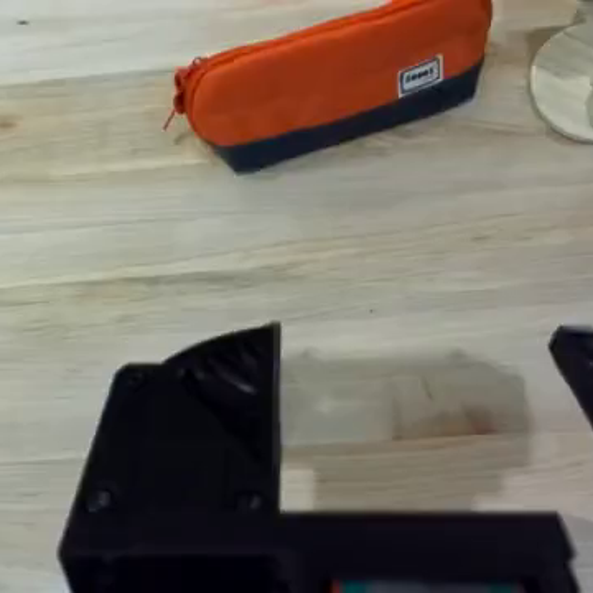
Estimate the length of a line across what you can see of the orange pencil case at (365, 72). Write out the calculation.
Actual size ≈ 22.8 cm
Opposite edges: (192, 124), (486, 37)
Size in the image = √((486 − 192)² + (124 − 37)²) = 307 px
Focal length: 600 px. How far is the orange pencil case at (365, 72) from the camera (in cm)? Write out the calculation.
Depth = focal length × actual size ÷ size in the image = 600 × 22.8 ÷ 307 = 44.6 cm
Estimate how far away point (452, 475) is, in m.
0.43
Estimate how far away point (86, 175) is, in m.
0.51
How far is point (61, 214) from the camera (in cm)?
50.7
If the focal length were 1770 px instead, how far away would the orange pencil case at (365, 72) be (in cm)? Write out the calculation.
Depth = focal length × actual size ÷ size in the image = 1770 × 22.8 ÷ 307 = 131.5 cm
